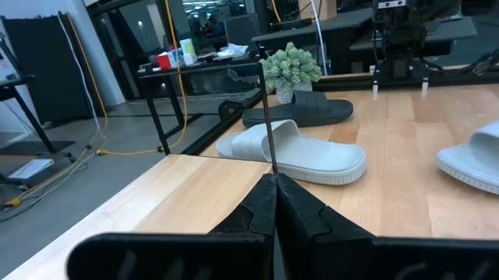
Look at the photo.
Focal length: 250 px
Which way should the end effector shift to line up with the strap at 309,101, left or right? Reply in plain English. In the photo, the strap at 309,101 is found to the right of the gripper.
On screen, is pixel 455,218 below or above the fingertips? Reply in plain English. In the photo, pixel 455,218 is below the fingertips.
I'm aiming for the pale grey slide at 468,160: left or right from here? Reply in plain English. For alignment with the pale grey slide at 468,160, the direction of travel is right.
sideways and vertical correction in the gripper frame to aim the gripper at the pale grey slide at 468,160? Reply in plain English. To line the gripper up with the pale grey slide at 468,160 in its own frame, it should move 26.0 cm right and 7.2 cm down.
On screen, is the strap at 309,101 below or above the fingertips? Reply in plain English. In the image, the strap at 309,101 is above the fingertips.
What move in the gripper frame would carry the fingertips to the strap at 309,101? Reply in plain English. The TCP reaches the strap at 309,101 after a tool-frame translation of 10.8 cm right, 4.3 cm down and 42.6 cm forward.
